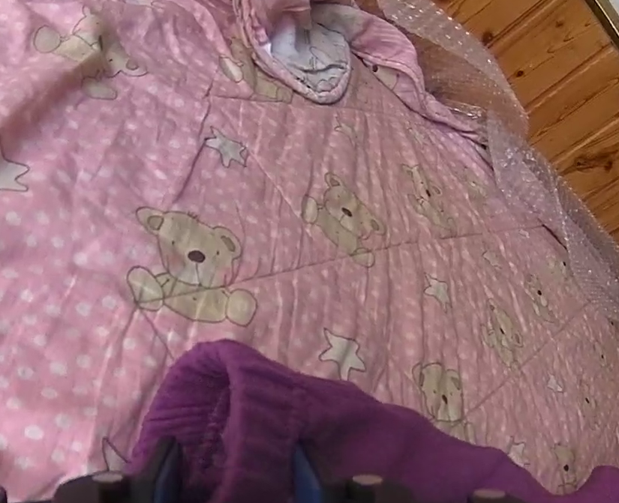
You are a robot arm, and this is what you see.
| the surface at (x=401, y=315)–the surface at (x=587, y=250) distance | 0.475 m |
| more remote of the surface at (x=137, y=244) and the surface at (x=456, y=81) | the surface at (x=456, y=81) |
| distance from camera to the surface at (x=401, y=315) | 0.325 m |
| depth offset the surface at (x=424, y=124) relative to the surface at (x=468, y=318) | 0.151 m |
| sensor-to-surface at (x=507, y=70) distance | 0.548 m |
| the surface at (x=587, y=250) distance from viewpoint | 0.678 m |
